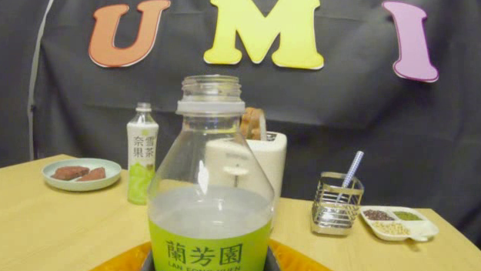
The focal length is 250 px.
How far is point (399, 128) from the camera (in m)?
0.534
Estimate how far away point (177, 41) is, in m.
0.686
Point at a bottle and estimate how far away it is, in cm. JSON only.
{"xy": [210, 192], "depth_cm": 9.9}
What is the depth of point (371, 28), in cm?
51.8
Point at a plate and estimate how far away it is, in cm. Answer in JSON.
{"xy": [91, 165], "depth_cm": 60.6}
